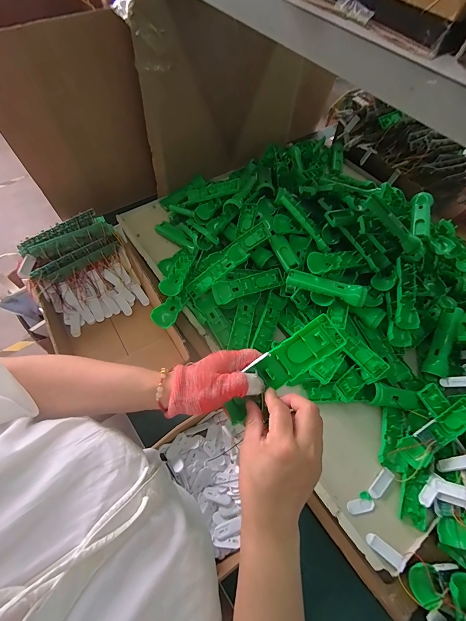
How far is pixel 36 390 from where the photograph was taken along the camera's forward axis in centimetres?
28.7

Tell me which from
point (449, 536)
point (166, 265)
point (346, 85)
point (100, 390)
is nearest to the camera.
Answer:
point (100, 390)

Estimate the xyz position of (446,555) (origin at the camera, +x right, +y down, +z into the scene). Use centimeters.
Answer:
(33.4, 38.4, 45.0)

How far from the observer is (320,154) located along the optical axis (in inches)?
36.26

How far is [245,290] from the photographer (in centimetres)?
62.2

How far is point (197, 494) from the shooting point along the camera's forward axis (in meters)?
0.485

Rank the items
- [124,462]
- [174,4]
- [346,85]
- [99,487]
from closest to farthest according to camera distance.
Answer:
[99,487], [124,462], [174,4], [346,85]

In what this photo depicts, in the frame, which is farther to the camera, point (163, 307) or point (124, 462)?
point (163, 307)

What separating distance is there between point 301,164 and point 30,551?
96.1 centimetres

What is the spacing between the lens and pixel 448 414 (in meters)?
0.508

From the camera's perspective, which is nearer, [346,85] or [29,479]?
[29,479]

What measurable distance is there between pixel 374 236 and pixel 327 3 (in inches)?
16.08

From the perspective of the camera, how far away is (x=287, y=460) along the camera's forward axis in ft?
0.783

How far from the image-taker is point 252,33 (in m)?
0.583

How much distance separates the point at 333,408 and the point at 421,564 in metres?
0.249

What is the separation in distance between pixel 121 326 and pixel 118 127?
0.558 meters

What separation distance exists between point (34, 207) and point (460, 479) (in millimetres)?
1892

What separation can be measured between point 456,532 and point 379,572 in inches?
5.22

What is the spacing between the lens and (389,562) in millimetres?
434

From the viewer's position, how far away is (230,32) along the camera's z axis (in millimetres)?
559

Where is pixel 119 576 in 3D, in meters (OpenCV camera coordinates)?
(-0.076, 0.179, 0.193)

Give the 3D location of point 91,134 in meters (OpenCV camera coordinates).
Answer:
(-0.383, -0.475, 0.777)

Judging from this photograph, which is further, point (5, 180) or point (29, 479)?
point (5, 180)
